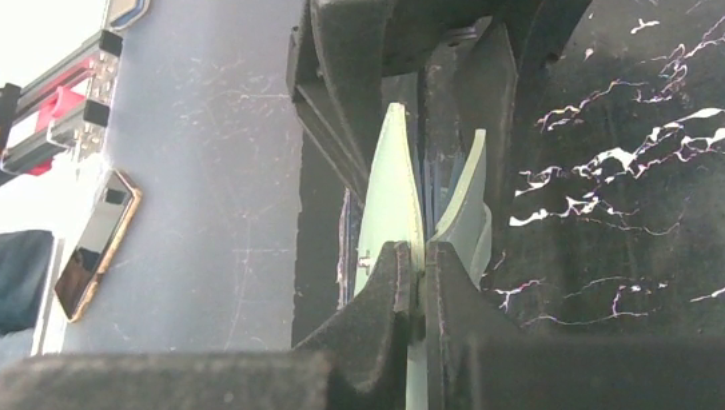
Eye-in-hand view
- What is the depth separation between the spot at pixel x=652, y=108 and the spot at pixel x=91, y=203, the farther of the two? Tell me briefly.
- by 45.0 cm
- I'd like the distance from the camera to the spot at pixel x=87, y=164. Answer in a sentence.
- The camera is 79.7 cm from the spot at pixel x=87, y=164.
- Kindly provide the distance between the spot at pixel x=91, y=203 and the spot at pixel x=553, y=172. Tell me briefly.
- About 61.0 cm.
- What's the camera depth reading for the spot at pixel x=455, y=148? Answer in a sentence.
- I'd estimate 39.5 cm.
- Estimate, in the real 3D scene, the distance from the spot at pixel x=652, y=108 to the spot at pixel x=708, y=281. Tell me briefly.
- approx 9.9 cm
